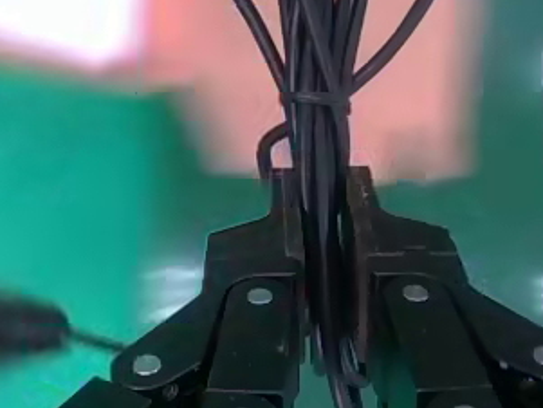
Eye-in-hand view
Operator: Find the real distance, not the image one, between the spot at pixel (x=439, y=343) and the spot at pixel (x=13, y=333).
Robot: ~11.4 in
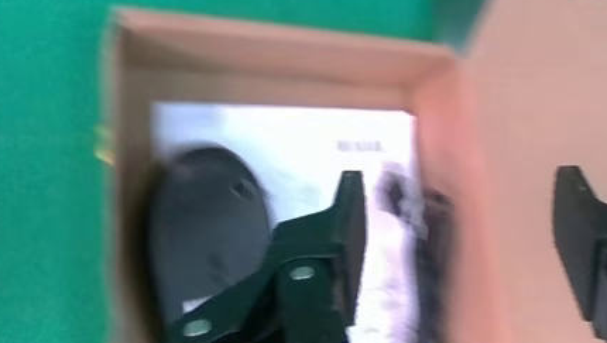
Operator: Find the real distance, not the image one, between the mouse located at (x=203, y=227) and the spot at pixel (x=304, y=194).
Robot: ~2.5 in
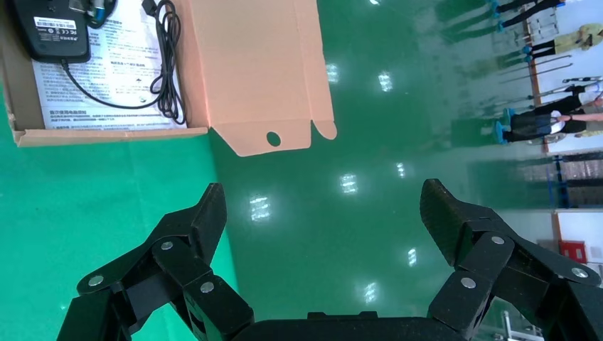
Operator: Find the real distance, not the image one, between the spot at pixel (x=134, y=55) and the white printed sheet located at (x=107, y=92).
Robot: ~2.4 in
